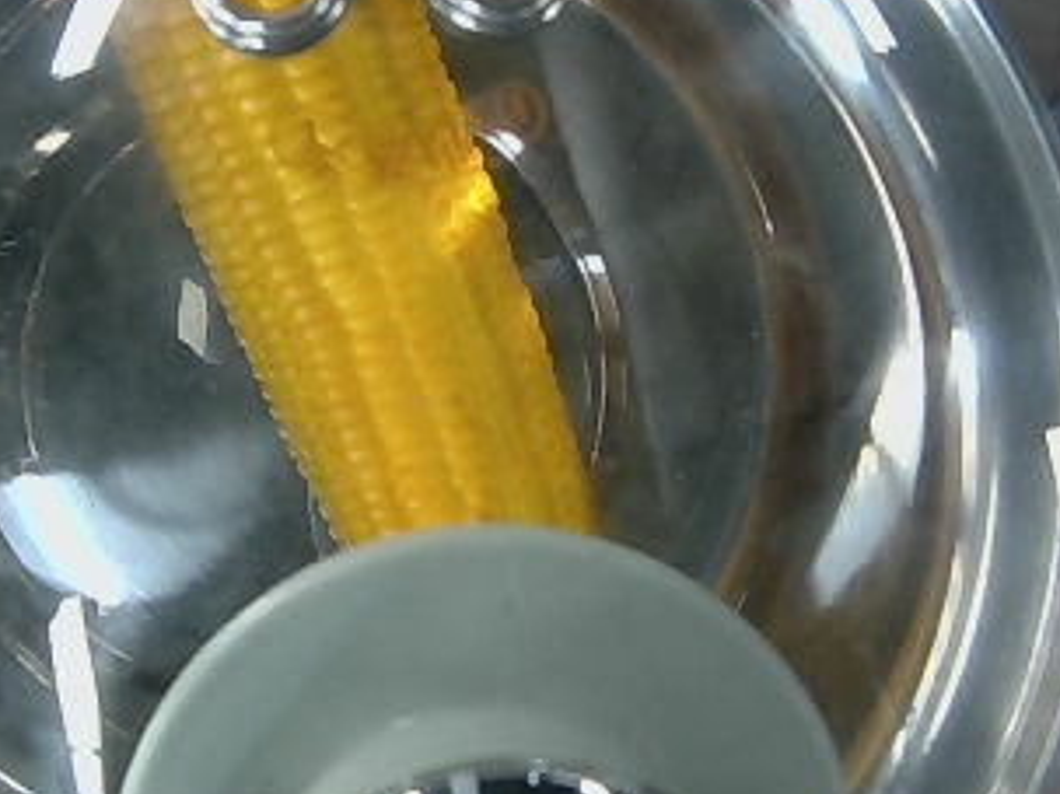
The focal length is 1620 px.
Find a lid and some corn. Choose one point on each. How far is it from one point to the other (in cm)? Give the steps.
Lid: pixel (299, 110), depth ≈ 25.3 cm
Corn: pixel (330, 183), depth ≈ 25.5 cm
Offset across the image ≈ 1.2 cm
Depth offset = 25.5 - 25.3 = 0.2 cm
Total distance = sqrt(offset across the image^2 + depth offset^2) = sqrt(1.2^2 + 0.2^2) = 1.2 cm
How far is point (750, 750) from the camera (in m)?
0.15
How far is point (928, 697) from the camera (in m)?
0.25
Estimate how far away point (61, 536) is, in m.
0.32
